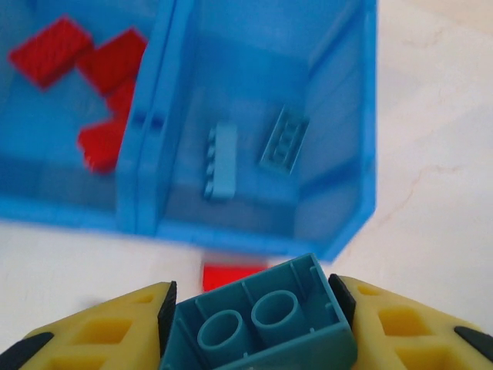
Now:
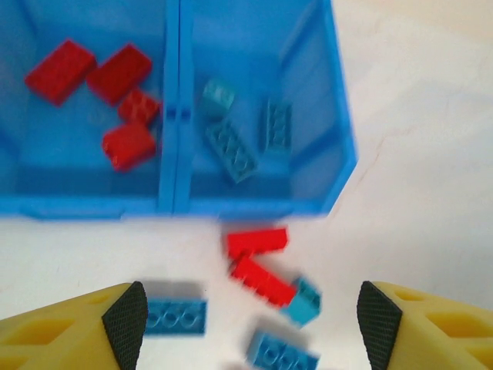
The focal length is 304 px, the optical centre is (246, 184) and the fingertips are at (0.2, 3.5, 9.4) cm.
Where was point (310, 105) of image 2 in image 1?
[331, 125]
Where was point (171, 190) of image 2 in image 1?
[131, 209]
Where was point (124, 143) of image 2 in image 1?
[101, 143]
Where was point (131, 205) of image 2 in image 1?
[89, 217]
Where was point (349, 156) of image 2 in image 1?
[365, 201]
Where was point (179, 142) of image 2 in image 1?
[141, 155]
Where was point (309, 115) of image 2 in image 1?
[327, 137]
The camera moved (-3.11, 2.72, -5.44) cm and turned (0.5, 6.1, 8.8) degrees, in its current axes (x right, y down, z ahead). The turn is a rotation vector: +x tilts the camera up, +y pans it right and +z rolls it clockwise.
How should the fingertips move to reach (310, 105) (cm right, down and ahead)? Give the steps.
In image 1: (331, 125)
Lens distortion: small
Without the rotation = (331, 125) rotated by (-0.5, -6.1, -8.8) degrees = (288, 119)
Disparity in x = 288 - 310 = -22 px
Pixels from centre = 288 - 246 = 42 px
Depth = (focal length * move right - pixels from centre * move ahead) / disparity = (304 * (-3.11) - 42 * (-5.44)) / (-22) = (-945.44 - (-228.48)) / (-22) = -716.96 / (-22) = 32.6 cm
Right of the camera = (x - centre x) * depth / focal length = (310 - 246) * 32.6 / 304 = 6.9 cm
Down from the camera = (y - centre y) * depth / focal length = (105 - 184) * 32.6 / 304 = -8.5 cm
From the fingertips = (right, down, depth) - fingertips = (6.9, -8.5, 32.6) - (0.2, 3.5, 9.4) = (6.7, -12.0, 23.2) cm
If I closed now, would that point be between the fingertips? no
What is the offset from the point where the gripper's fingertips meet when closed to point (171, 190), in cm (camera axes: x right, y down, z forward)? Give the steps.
In image 1: (131, 209)
Lens distortion: small
Without the rotation = (131, 209) rotated by (-0.5, -6.1, -8.8) degrees = (98, 234)
Disparity in x = 98 - 171 = -73 px
Pixels from centre = 98 - 246 = -148 px
Depth = (focal length * move right - pixels from centre * move ahead) / disparity = (304 * (-3.11) - (-148) * (-5.44)) / (-73) = (-945.44 - 805.12) / (-73) = -1750.56 / (-73) = 24.0 cm
Right of the camera = (x - centre x) * depth / focal length = (171 - 246) * 24.0 / 304 = -5.9 cm
Down from the camera = (y - centre y) * depth / focal length = (190 - 184) * 24.0 / 304 = 0.5 cm
From the fingertips = (right, down, depth) - fingertips = (-5.9, 0.5, 24.0) - (0.2, 3.5, 9.4) = (-6.1, -3.0, 14.6) cm
If I closed now, would that point be between the fingertips? no
